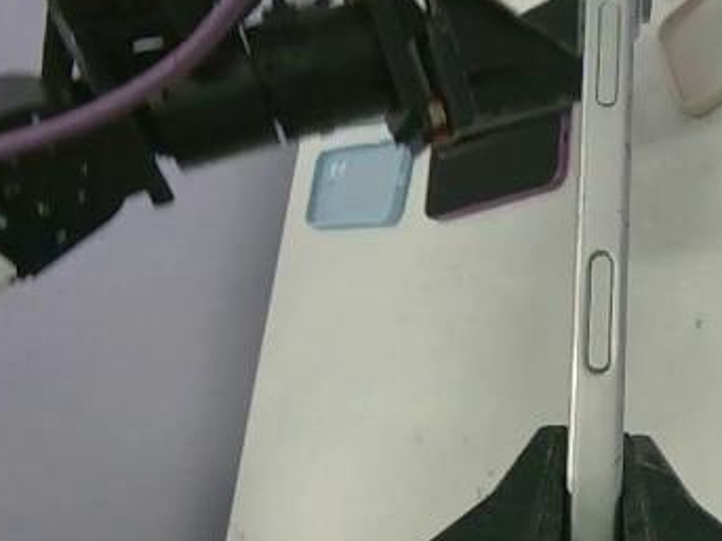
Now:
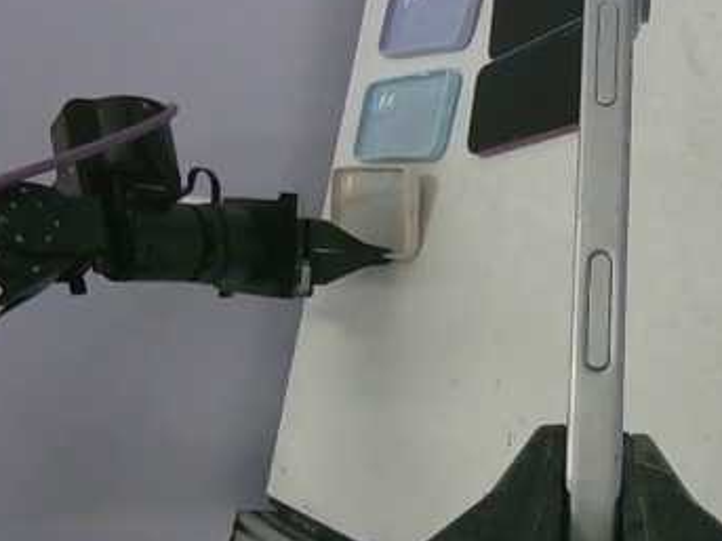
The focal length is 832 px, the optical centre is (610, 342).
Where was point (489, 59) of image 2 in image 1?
hidden
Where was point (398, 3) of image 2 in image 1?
hidden
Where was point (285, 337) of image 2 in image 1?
[239, 393]
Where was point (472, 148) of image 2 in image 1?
[429, 213]
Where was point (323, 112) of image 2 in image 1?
[271, 178]
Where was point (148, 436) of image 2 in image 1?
[98, 508]
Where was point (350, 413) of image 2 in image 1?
[311, 475]
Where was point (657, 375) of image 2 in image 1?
hidden
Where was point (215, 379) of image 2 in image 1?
[167, 447]
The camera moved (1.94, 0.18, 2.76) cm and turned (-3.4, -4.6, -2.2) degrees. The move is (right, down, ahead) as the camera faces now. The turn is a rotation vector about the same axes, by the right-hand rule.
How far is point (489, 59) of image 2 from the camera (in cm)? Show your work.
Same point in image 1: hidden, so can't triangulate
Depth by eye ≈ 63.5 cm
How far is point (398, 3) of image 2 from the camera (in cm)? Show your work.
Same point in image 1: hidden, so can't triangulate
Depth by eye ≈ 76.0 cm
